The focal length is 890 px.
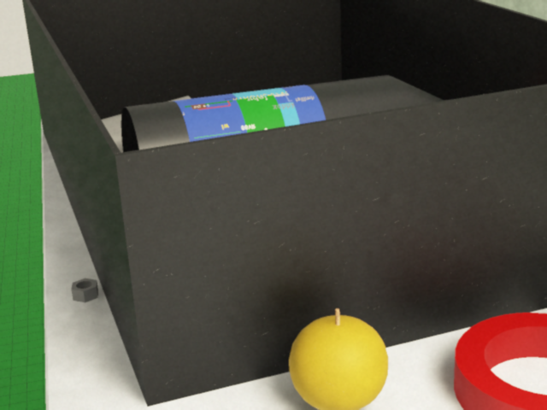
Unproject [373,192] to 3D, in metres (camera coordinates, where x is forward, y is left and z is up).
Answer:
(0.562, -0.064, 0.008)

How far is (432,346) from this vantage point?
2.005 ft

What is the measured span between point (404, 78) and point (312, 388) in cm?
56.7

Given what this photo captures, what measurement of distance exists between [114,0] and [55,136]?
0.747ft

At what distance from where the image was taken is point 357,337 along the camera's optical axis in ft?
1.73

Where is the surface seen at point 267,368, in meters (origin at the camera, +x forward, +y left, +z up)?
(0.584, 0.004, -0.108)

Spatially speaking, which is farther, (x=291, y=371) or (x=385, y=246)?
(x=385, y=246)

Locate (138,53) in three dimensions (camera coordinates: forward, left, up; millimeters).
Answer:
(1085, 166, 186)

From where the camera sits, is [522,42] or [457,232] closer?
[457,232]

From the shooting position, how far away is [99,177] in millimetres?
589

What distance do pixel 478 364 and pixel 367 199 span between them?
0.12 meters

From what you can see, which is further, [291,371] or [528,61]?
[528,61]

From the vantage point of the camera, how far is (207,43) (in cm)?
111.0

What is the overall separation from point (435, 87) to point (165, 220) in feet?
1.67

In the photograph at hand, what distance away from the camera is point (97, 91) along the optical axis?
3.561 feet

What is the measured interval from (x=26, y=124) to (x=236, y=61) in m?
3.26

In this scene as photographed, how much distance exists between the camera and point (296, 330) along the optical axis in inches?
22.87

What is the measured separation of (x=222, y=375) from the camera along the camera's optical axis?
57.4 centimetres

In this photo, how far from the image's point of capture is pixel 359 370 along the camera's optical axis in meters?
0.52

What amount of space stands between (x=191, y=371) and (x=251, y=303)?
5.9 cm

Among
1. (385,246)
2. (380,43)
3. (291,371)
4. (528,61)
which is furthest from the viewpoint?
(380,43)

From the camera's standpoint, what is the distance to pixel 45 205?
0.88 m

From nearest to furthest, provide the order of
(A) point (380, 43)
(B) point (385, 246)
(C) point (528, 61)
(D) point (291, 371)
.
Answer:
(D) point (291, 371) < (B) point (385, 246) < (C) point (528, 61) < (A) point (380, 43)
